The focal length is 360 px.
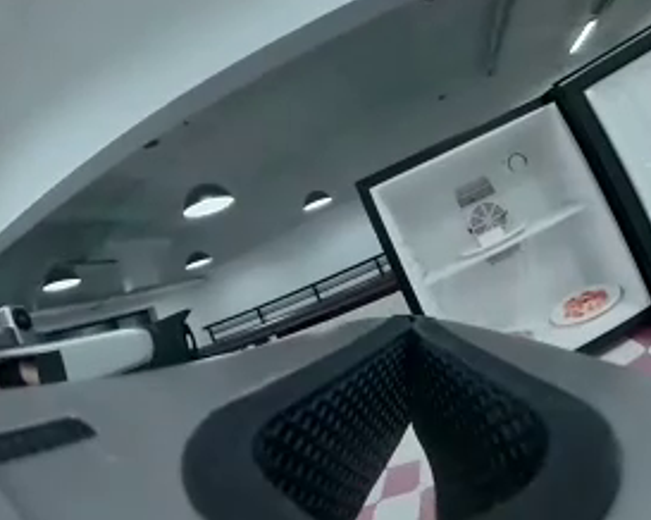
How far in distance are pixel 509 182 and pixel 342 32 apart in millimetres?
1249

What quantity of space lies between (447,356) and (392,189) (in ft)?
1.923

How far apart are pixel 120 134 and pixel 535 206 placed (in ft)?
6.533

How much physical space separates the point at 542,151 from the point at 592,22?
519.2cm

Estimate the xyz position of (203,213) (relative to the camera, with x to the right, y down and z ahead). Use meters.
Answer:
(-1.292, -0.450, 3.883)

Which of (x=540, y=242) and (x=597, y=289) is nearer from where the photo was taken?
(x=597, y=289)

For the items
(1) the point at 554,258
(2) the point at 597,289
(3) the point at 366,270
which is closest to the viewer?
(2) the point at 597,289

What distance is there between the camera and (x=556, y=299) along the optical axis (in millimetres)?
738

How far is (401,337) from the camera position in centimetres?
10.8

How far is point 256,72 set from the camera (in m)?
1.655

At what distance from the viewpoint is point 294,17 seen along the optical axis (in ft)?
4.632

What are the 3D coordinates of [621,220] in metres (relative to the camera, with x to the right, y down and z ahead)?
(0.496, -0.038, 0.488)

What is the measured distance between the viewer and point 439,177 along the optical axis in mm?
732

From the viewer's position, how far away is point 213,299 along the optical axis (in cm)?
762.8

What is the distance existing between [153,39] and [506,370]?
7.234ft

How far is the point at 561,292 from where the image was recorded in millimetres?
733

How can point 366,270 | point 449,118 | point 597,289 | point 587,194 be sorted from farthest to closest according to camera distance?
point 366,270, point 449,118, point 597,289, point 587,194

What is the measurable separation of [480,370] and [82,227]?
5689mm

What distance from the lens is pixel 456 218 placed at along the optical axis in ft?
2.573

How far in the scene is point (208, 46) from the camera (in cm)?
157.2

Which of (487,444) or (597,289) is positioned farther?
(597,289)

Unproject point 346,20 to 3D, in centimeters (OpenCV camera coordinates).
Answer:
(5.6, -109.0, 142.7)

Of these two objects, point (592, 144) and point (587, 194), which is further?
point (587, 194)
